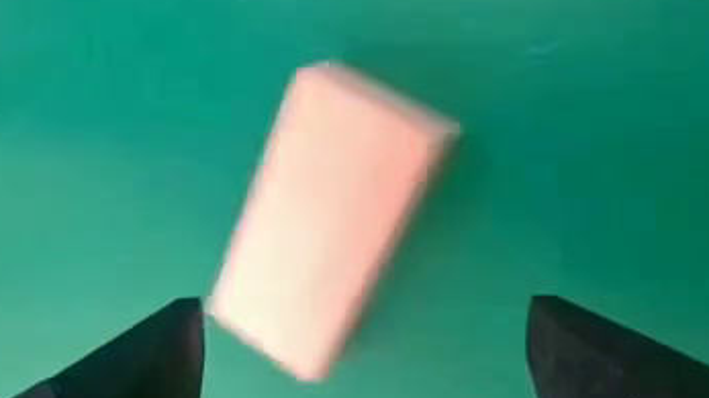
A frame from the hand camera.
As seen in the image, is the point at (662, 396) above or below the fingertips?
below
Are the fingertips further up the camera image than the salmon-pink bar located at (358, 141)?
no
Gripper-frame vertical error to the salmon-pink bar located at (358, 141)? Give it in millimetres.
22 up
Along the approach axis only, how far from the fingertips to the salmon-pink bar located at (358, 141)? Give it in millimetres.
34
